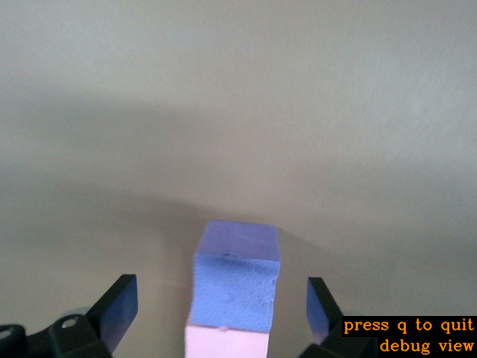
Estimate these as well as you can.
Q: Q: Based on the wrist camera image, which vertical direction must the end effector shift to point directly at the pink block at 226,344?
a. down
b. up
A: a
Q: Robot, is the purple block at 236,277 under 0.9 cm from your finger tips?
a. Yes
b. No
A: b
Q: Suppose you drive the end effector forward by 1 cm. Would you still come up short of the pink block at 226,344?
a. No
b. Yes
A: b
